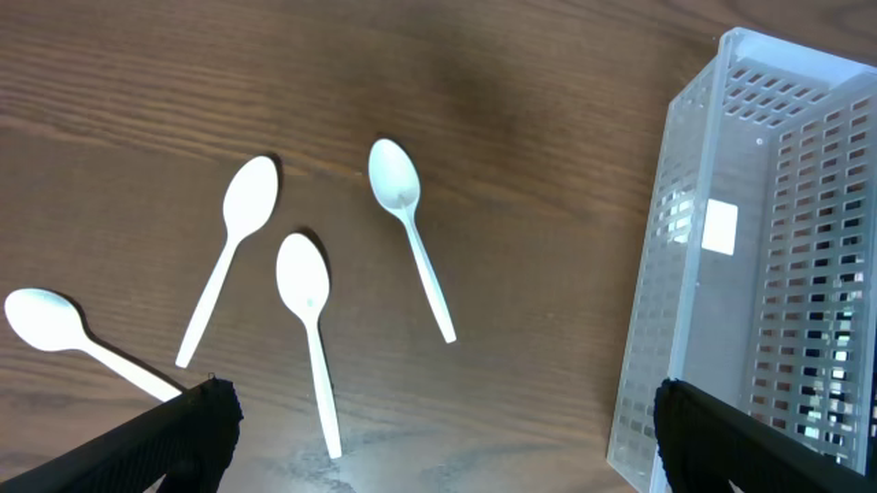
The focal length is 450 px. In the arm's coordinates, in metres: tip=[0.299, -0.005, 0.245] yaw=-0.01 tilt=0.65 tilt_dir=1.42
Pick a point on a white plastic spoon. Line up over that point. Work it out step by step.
White plastic spoon: pixel (251, 196)
Spot straight below the gripper: (405, 353)
Error right in the picture ≈ -0.123 m
Error up in the picture ≈ 0.119 m
Picture right, in the arm's axes = (cos(yaw), sin(yaw)) = (cos(-0.01), sin(-0.01)) = (1.000, -0.010)
Picture up, in the arm's axes = (-sin(yaw), cos(yaw)) = (0.010, 1.000)
Move = error right · picture right + error up · picture up = -0.123 · (1.000, -0.010) + 0.119 · (0.010, 1.000) = (-0.122, 0.120) m
Target = tip + move = (0.299, -0.005) + (-0.122, 0.120) = (0.177, 0.115) m
Length of the move = √((-0.122)² + 0.120²) = 0.171 m
Already lined up (within 0.02 m)? 0.171 ≥ 0.02, so no
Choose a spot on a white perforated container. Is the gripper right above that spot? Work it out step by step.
White perforated container: pixel (754, 317)
Spot straight below the gripper: (405, 353)
Error right in the picture ≈ 0.293 m
Error up in the picture ≈ 0.031 m
Picture right, in the arm's axes = (cos(yaw), sin(yaw)) = (cos(-0.01), sin(-0.01)) = (1.000, -0.010)
Picture up, in the arm's axes = (-sin(yaw), cos(yaw)) = (0.010, 1.000)
Move = error right · picture right + error up · picture up = 0.293 · (1.000, -0.010) + 0.031 · (0.010, 1.000) = (0.293, 0.028) m
Target = tip + move = (0.299, -0.005) + (0.293, 0.028) = (0.592, 0.023) m
Length of the move = √(0.293² + 0.028²) = 0.294 m
Lined up (within 0.02 m)? 0.294 ≥ 0.02, so no
